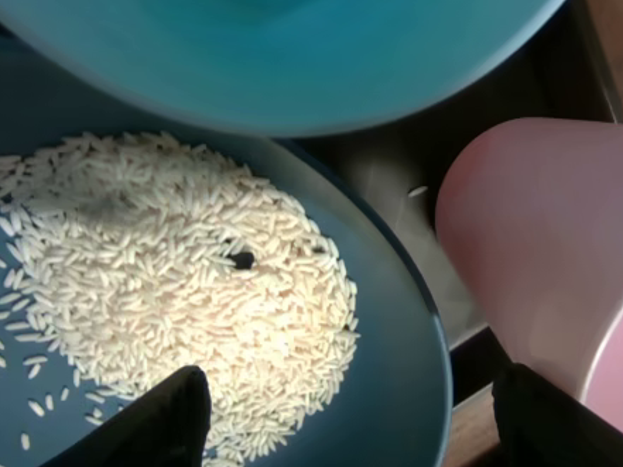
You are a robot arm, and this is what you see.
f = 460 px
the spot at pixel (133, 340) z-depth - 0.146 meters
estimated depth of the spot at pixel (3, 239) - 0.134 meters
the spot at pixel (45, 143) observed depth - 0.124 meters
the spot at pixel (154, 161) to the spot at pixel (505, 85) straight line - 0.104 meters
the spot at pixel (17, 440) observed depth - 0.166 meters
